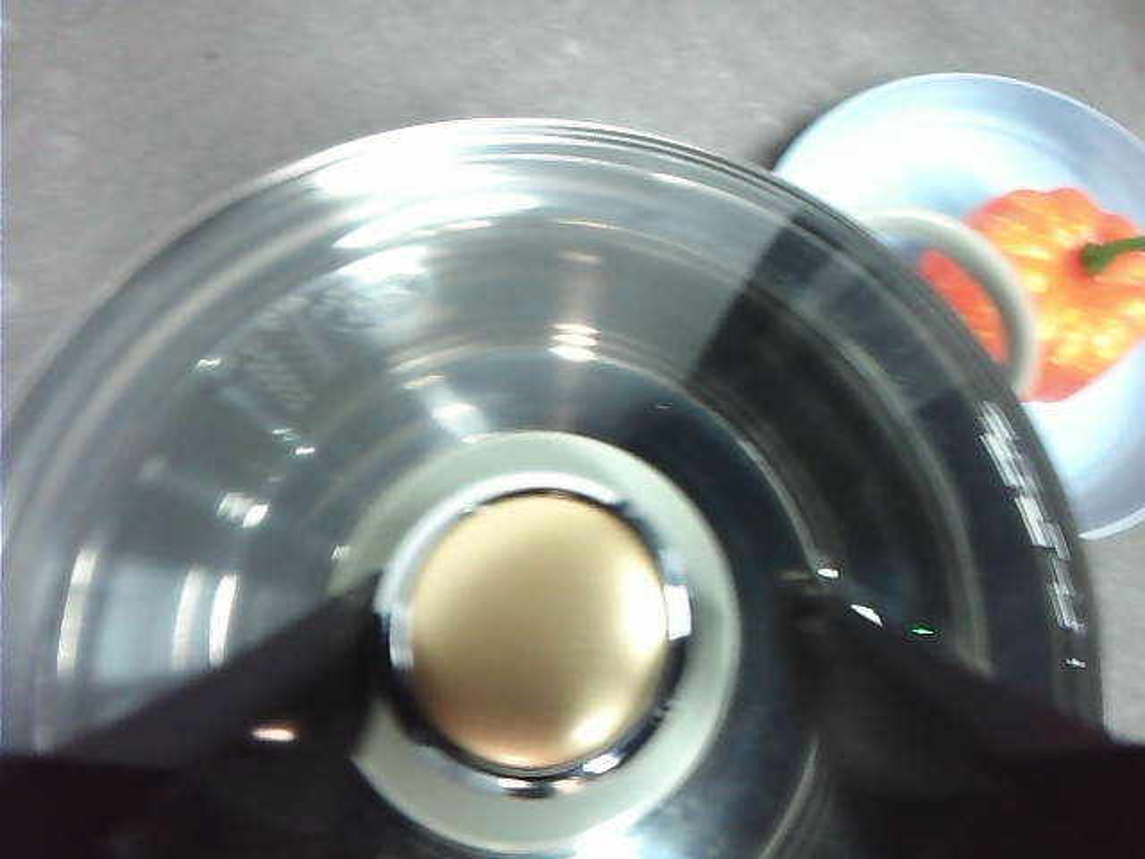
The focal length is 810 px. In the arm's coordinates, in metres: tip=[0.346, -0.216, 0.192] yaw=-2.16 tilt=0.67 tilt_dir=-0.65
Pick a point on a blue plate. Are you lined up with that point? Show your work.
Blue plate: at (936, 142)
Spot straight below the gripper: (585, 594)
Offset right in the picture ≈ 0.167 m
Offset up in the picture ≈ 0.218 m
Picture right, in the arm's axes = (cos(yaw), sin(yaw)) = (cos(-2.16), sin(-2.16)) = (-0.556, -0.831)
Picture up, in the arm's axes = (-sin(yaw), cos(yaw)) = (0.831, -0.556)
Move = offset right · picture right + offset up · picture up = 0.167 · (-0.556, -0.831) + 0.218 · (0.831, -0.556) = (0.088, -0.260) m
Goal = tip + move = (0.346, -0.216) + (0.088, -0.260) = (0.434, -0.476) m
Distance to move = √(0.088² + (-0.260)²) = 0.274 m
Lined up (within 0.02 m)? 0.274 ≥ 0.02, so no
